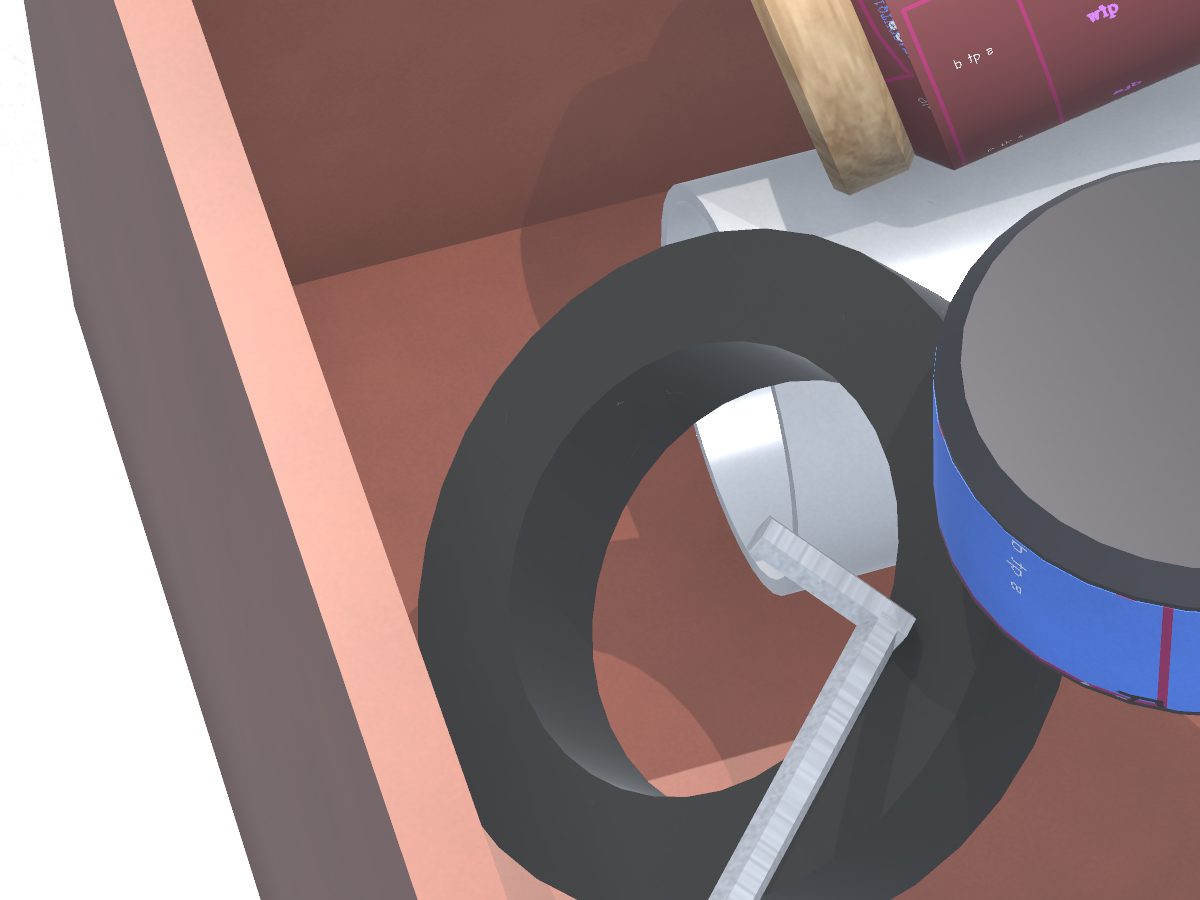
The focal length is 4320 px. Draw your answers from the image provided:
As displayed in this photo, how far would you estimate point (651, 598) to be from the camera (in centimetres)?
82.3

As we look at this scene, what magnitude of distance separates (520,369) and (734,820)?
94mm

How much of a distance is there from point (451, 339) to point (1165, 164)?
23.1cm

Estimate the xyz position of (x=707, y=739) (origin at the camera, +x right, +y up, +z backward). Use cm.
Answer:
(2.0, -5.4, -80.6)

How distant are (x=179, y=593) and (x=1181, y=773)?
188mm

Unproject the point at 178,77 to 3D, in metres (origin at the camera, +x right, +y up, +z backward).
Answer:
(-0.060, 0.053, -0.616)

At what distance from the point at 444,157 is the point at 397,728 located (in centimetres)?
30.8

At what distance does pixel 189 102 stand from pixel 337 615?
0.09m

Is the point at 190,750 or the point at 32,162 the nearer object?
the point at 190,750

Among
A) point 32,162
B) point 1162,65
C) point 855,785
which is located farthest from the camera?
point 32,162

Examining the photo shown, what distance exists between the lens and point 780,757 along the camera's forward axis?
0.80 metres

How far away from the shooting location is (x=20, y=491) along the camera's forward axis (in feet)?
2.76

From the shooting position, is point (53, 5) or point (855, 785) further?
point (53, 5)

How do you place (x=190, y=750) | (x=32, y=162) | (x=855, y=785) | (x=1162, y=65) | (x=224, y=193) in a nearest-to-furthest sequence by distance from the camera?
(x=224, y=193)
(x=855, y=785)
(x=1162, y=65)
(x=190, y=750)
(x=32, y=162)

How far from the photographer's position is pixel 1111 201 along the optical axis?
654 mm

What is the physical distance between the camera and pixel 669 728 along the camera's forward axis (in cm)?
80.7

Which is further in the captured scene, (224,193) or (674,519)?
(674,519)

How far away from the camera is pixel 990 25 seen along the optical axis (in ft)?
2.31

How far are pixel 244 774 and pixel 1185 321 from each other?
0.20 metres

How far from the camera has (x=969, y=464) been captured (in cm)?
62.9

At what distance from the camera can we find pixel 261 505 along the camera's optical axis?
1.980 ft

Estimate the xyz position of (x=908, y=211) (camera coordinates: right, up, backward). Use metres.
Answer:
(0.053, 0.041, -0.749)

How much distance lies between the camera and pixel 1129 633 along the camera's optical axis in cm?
62.2
